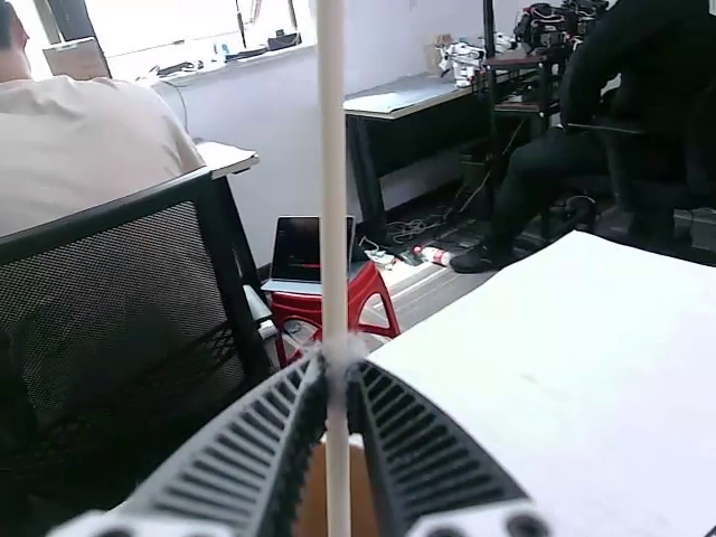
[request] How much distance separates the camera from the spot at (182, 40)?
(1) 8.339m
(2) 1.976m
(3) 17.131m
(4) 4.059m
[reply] (2)
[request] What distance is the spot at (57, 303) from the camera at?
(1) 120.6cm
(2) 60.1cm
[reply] (2)
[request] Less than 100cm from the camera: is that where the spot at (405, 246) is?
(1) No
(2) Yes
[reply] (1)
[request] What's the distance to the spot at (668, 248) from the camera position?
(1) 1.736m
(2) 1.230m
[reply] (1)
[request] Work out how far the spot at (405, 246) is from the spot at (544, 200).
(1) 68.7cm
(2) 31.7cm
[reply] (1)
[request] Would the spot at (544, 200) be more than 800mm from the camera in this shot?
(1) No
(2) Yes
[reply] (2)
